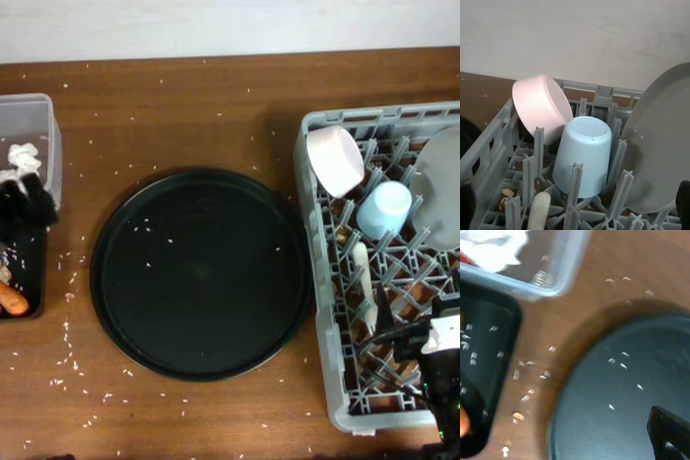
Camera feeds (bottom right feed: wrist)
Operator: How would you describe where the tissue @ (488, 243) is, relative to the fingers, on all three gripper axes? Roughly is fine.
Robot: 7 centimeters left, 7 centimeters up and 20 centimeters forward
Operator: In this picture, the black tray @ (501, 351) is left of the gripper or right?
Robot: left
Operator: Measured only along the gripper's pointing direction, how far away from the fingertips is the black tray @ (501, 351)? Roughly is fine.
Robot: 17 centimeters
